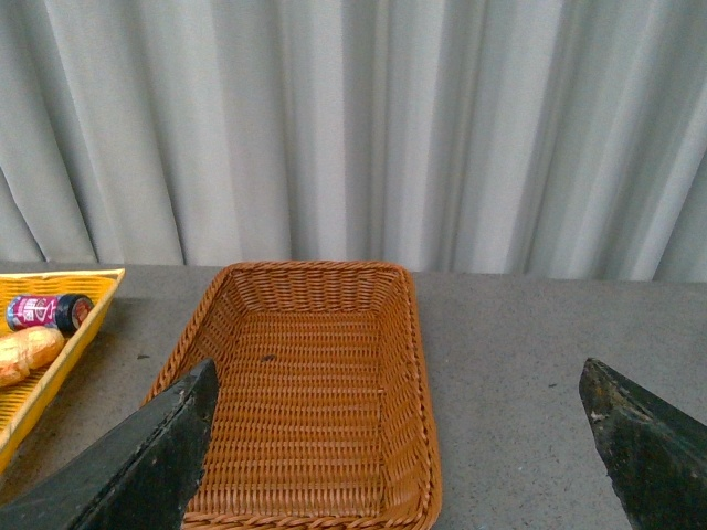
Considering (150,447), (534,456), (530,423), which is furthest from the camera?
(530,423)

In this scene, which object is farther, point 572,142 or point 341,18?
point 572,142

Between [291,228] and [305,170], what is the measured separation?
0.310 ft

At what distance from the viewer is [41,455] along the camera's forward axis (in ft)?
1.319

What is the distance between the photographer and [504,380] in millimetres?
484

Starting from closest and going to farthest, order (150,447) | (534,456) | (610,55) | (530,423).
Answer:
(150,447) → (534,456) → (530,423) → (610,55)

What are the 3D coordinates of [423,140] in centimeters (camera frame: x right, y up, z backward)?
(9.5, 17.7, -59.9)

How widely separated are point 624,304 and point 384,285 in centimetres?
34.9

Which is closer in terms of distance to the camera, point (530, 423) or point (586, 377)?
point (586, 377)

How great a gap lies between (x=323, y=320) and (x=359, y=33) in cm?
35.7

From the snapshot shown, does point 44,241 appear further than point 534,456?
Yes

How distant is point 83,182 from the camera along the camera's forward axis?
0.651 metres

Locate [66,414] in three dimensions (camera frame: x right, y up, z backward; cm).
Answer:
(-29.3, -14.7, -44.4)

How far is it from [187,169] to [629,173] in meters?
0.626

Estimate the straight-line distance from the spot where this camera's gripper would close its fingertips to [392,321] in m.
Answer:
0.418

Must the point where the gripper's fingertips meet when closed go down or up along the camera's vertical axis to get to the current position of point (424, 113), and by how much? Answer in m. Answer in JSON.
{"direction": "up", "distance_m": 0.231}

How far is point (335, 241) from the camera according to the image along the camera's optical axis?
0.650 metres

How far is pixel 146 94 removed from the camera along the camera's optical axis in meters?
0.575

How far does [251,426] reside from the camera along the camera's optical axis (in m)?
0.412

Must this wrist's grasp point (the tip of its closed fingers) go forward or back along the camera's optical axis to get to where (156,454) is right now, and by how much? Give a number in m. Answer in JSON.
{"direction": "back", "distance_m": 0.024}

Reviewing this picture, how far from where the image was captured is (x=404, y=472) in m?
0.348

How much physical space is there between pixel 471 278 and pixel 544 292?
0.351 ft

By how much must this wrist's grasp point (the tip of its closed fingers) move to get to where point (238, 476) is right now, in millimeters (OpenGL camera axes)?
(-105, -151, -268)

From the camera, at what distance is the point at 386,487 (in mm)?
360

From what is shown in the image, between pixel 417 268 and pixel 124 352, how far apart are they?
1.390ft

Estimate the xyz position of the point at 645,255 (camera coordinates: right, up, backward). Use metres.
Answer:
(0.434, 0.022, -0.649)

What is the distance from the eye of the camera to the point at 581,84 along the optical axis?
575mm
